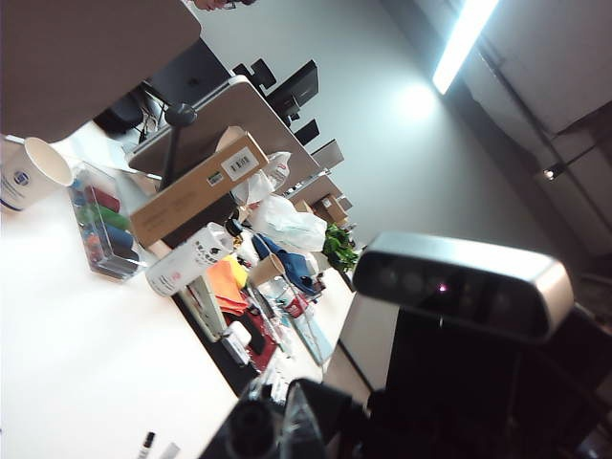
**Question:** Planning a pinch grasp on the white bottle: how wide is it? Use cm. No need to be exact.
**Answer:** ~6 centimeters

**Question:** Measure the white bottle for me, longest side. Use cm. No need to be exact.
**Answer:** ~19 centimeters

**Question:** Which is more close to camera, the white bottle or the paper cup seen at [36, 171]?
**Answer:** the paper cup

